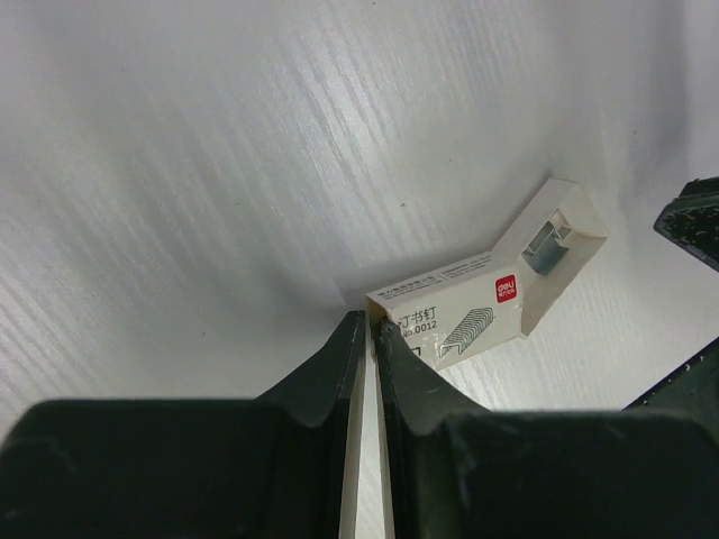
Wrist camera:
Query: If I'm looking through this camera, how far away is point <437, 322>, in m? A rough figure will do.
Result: ~0.14 meters
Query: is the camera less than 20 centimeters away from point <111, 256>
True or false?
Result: true
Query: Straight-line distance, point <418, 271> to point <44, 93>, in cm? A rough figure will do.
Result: ~12 centimeters
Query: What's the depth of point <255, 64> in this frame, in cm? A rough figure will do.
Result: ~12 centimeters
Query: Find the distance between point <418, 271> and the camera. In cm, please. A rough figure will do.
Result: ~15 centimeters
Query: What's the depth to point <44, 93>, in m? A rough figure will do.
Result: ~0.10 meters
